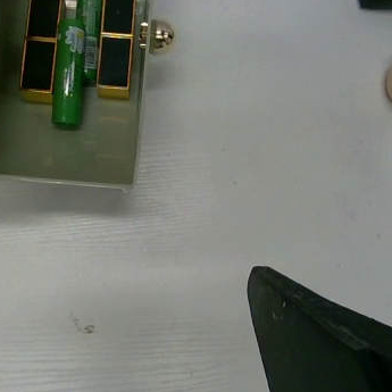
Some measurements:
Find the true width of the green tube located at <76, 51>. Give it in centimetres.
1.8 centimetres, roughly.

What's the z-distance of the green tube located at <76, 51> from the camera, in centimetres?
The depth is 29.0 centimetres.

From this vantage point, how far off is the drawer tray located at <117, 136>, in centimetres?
I'd estimate 31.7 centimetres.

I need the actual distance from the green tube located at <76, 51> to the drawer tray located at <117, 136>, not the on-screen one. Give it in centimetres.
Approximately 6.3 centimetres.

